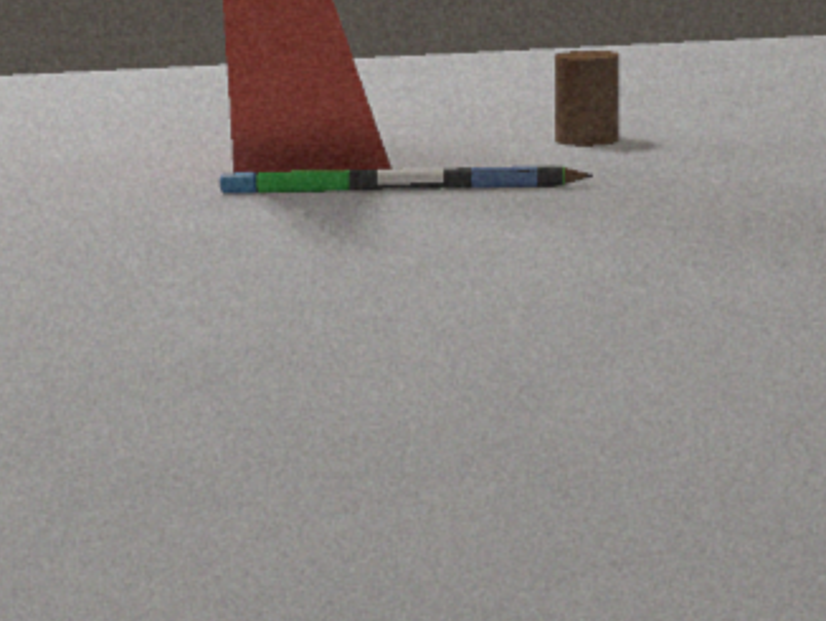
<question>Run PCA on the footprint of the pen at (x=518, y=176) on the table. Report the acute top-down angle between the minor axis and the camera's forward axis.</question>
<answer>4°.</answer>
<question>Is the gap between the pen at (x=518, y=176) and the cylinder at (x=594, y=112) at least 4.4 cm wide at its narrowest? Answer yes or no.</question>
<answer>Yes.</answer>
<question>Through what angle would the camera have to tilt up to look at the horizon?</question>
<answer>15°.</answer>
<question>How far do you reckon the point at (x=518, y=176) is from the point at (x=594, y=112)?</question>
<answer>8.9 cm.</answer>
